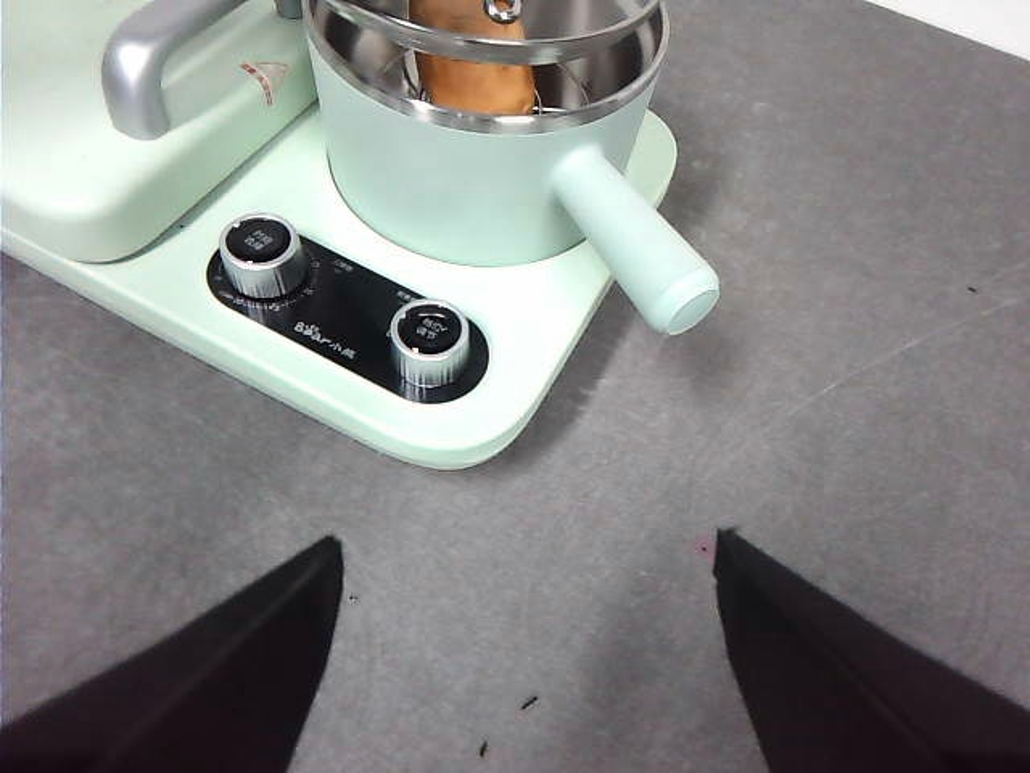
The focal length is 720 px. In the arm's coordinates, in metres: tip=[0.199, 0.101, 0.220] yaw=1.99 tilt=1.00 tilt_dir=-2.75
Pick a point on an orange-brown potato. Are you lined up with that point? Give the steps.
Orange-brown potato: pixel (472, 78)
Where the gripper would land if it went straight down: (495, 762)
Offset right in the picture ≈ -0.022 m
Offset up in the picture ≈ 0.240 m
Picture right, in the arm's axes = (cos(yaw), sin(yaw)) = (cos(1.99), sin(1.99)) = (-0.407, 0.913)
Picture up, in the arm's axes = (-sin(yaw), cos(yaw)) = (-0.913, -0.407)
Move = offset right × picture right + offset up × picture up = -0.022 × (-0.407, 0.913) + 0.240 × (-0.913, -0.407) = (-0.210, -0.118) m
New position = tip + move = (0.199, 0.101) + (-0.210, -0.118) = (-0.011, -0.017) m
Distance to move = √((-0.210)² + (-0.118)²) = 0.241 m
Lined up (within 0.02 m)? 0.241 ≥ 0.02, so no
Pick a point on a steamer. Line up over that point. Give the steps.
Steamer: pixel (469, 177)
Where the gripper would land if it went straight down: (495, 762)
Offset right in the picture ≈ -0.021 m
Offset up in the picture ≈ 0.198 m
Picture right, in the arm's axes = (cos(yaw), sin(yaw)) = (cos(1.99), sin(1.99)) = (-0.407, 0.913)
Picture up, in the arm's axes = (-sin(yaw), cos(yaw)) = (-0.913, -0.407)
Move = offset right × picture right + offset up × picture up = -0.021 × (-0.407, 0.913) + 0.198 × (-0.913, -0.407) = (-0.172, -0.100) m
New position = tip + move = (0.199, 0.101) + (-0.172, -0.100) = (0.027, 0.001) m
Distance to move = √((-0.172)² + (-0.100)²) = 0.199 m
Lined up before moving (within 0.02 m)? 0.199 ≥ 0.02, so no
